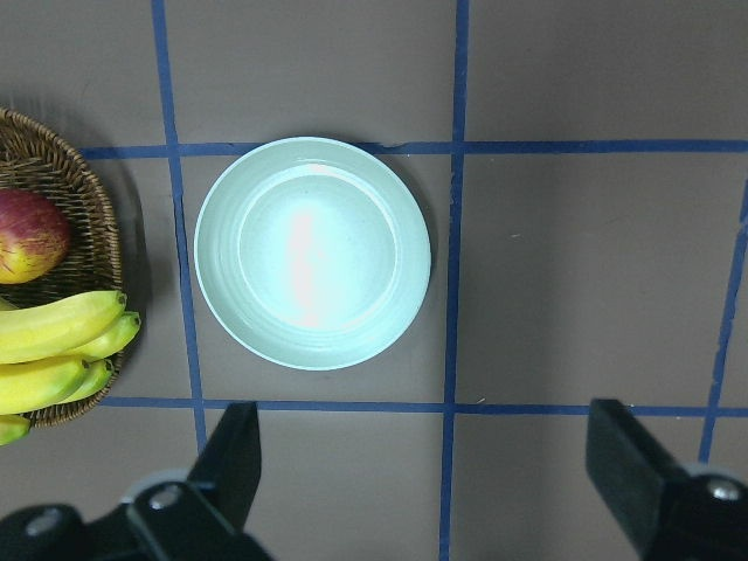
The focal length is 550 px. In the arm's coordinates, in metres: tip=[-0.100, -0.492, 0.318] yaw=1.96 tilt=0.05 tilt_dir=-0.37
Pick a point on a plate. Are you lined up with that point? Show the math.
Plate: at (312, 251)
Going straight down, the gripper lands at: (417, 237)
Gap right in the image ≈ -0.090 m
Gap up in the image ≈ -0.013 m
Image right, in the arm's axes = (cos(yaw), sin(yaw)) = (cos(1.96), sin(1.96)) = (-0.379, 0.925)
Image up, in the arm's axes = (-sin(yaw), cos(yaw)) = (-0.925, -0.379)
Move = gap right × image right + gap up × image up = -0.090 × (-0.379, 0.925) + (-0.013) × (-0.925, -0.379) = (0.046, -0.078) m
New position = tip + move = (-0.100, -0.492) + (0.046, -0.078) = (-0.054, -0.570) m
Distance to move = √(0.046² + (-0.078)²) = 0.091 m
Lined up (within 0.02 m)? 0.091 ≥ 0.02, so no
